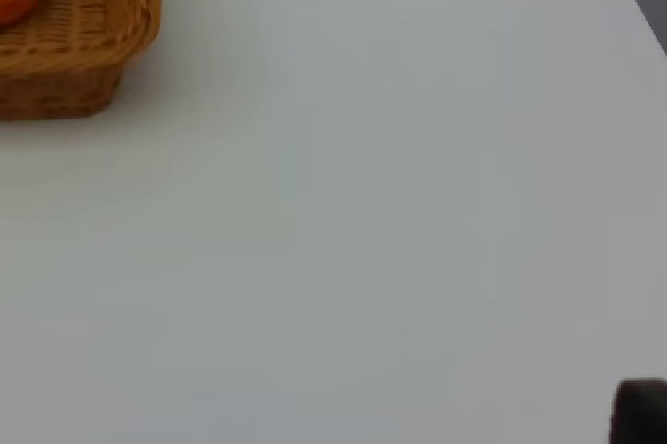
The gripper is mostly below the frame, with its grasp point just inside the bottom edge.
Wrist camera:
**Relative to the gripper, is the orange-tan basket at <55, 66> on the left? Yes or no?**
yes

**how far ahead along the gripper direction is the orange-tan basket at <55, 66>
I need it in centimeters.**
36.4 cm

